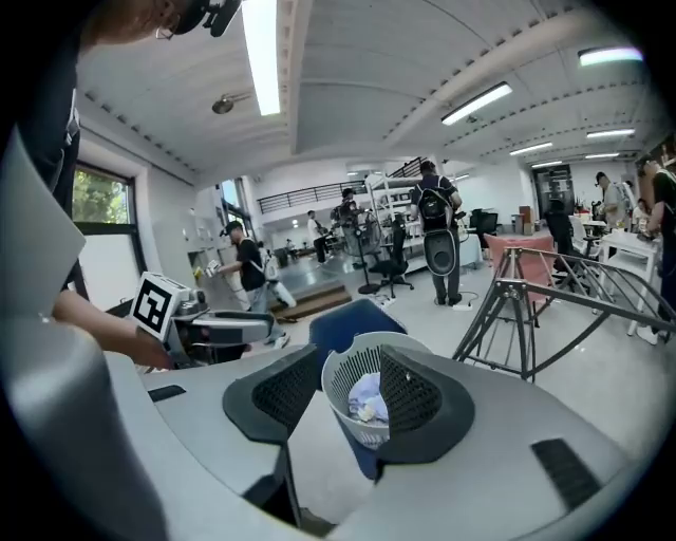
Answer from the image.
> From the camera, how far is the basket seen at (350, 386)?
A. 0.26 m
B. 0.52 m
B
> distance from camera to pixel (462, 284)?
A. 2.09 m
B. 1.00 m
A
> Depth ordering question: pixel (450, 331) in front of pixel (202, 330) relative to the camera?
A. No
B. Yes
A
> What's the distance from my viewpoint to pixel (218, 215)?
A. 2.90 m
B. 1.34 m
A
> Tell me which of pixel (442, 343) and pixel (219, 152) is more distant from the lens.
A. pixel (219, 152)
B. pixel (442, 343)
A
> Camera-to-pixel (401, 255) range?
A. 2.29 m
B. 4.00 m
A
